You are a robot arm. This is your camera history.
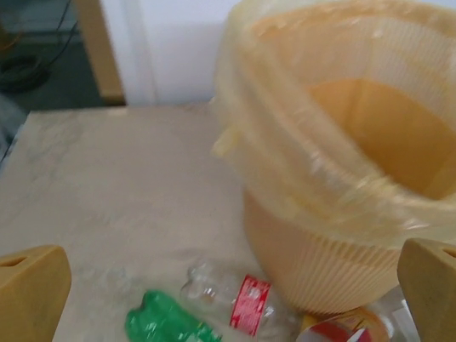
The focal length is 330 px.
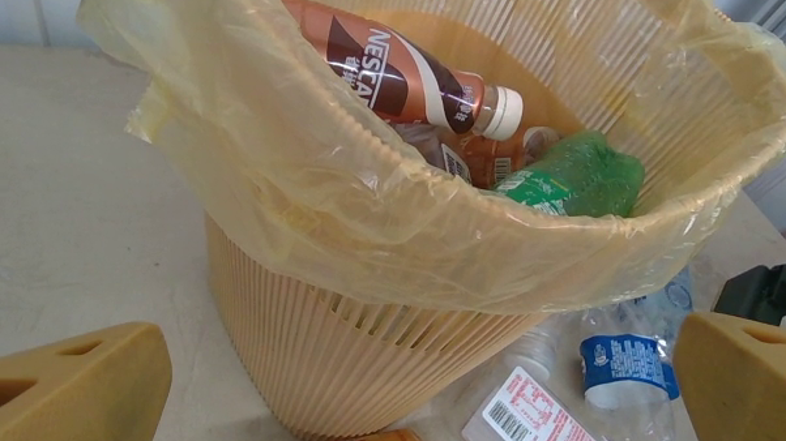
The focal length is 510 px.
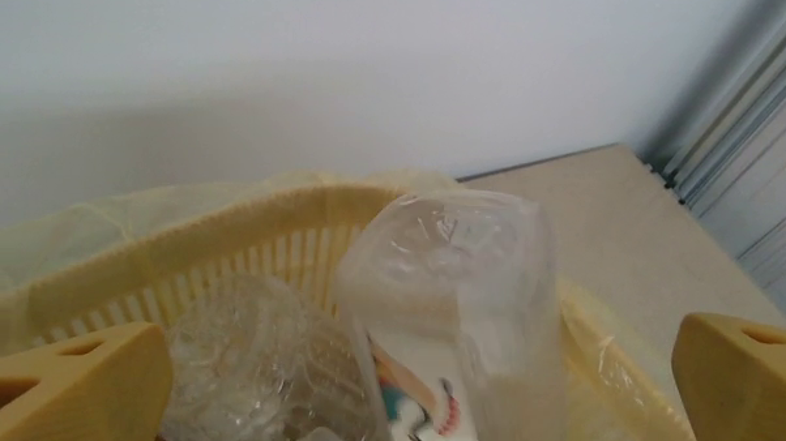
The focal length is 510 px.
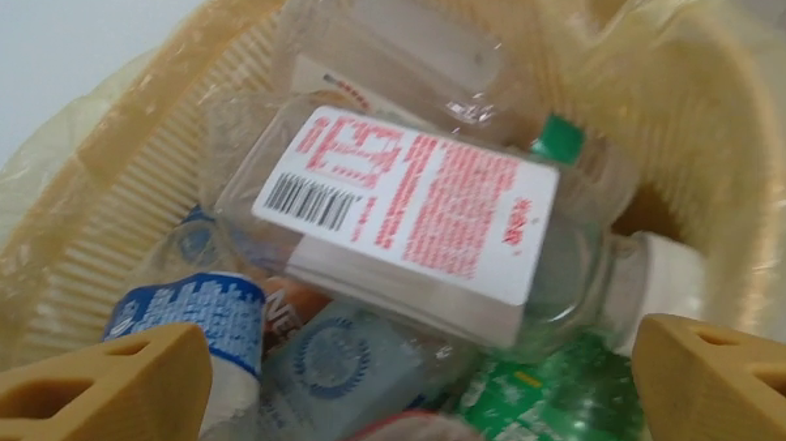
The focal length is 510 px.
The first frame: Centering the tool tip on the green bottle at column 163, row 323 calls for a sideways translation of 0.074 meters to the left.
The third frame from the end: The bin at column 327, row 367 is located 0.161 meters from the end effector's fingertips.
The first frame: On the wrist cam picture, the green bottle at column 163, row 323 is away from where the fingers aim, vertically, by 0.279 meters down.
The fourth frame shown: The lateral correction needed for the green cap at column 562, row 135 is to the right.
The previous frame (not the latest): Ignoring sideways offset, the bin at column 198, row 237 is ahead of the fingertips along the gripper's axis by 0.084 meters.
